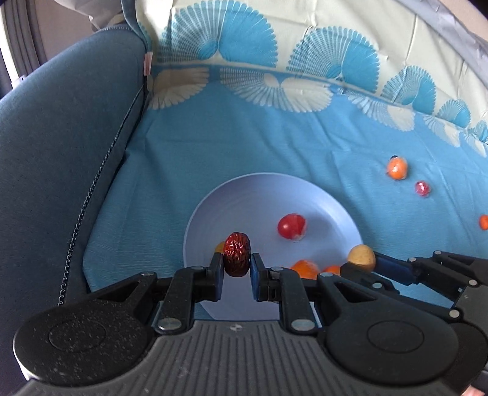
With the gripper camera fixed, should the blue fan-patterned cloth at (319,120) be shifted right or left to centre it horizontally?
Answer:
Left.
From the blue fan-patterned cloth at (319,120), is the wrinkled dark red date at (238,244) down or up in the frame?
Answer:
Down.
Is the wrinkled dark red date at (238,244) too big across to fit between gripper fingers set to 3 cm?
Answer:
No.
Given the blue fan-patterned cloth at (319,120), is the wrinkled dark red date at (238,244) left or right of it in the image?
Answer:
Left.
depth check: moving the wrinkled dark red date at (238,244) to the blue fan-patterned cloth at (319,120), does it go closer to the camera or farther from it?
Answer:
Farther.
